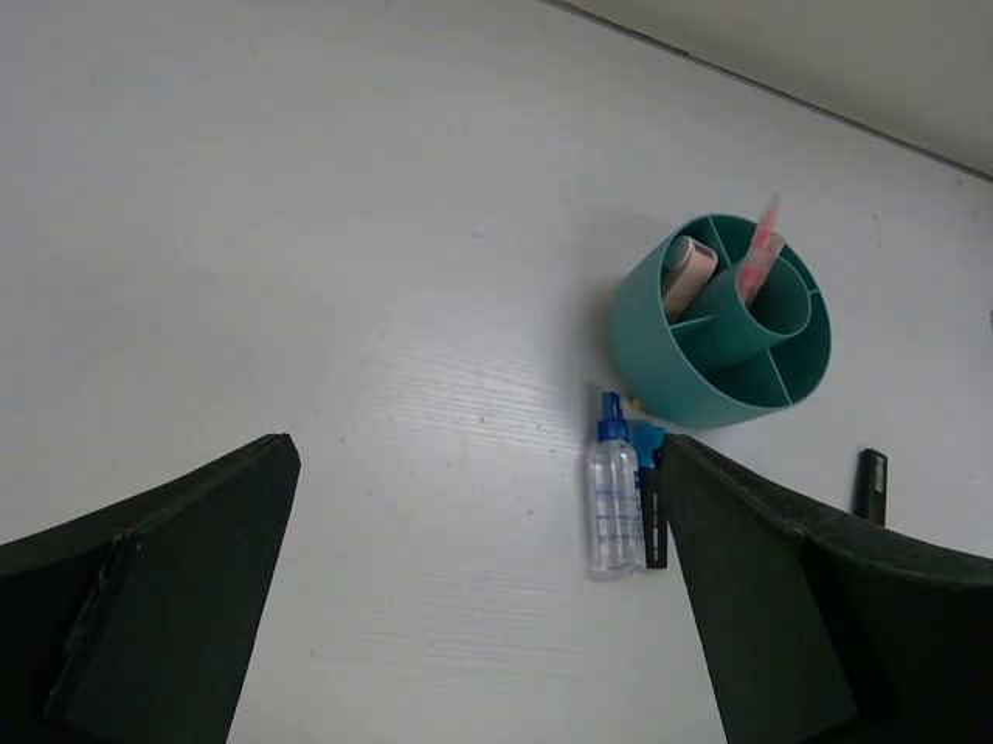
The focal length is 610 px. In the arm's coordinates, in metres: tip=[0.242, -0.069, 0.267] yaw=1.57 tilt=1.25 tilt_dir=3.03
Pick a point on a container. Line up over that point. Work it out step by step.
Container: pixel (683, 396)
Spot straight below the gripper: (360, 537)
Error right in the image ~ 0.202 m
Error up in the image ~ 0.094 m
Image right, in the arm's axes = (cos(yaw), sin(yaw)) = (cos(1.57), sin(1.57)) = (0.001, 1.000)
Image up, in the arm's axes = (-sin(yaw), cos(yaw)) = (-1.000, 0.001)
Move = error right * image right + error up * image up = 0.202 * (0.001, 1.000) + 0.094 * (-1.000, 0.001) = (-0.094, 0.202) m
Goal = tip + move = (0.242, -0.069) + (-0.094, 0.202) = (0.148, 0.133) m
Length of the move = sqrt((-0.094)**2 + 0.202**2) = 0.223 m
Already lined up (within 0.02 m)? 0.223 >= 0.02, so no
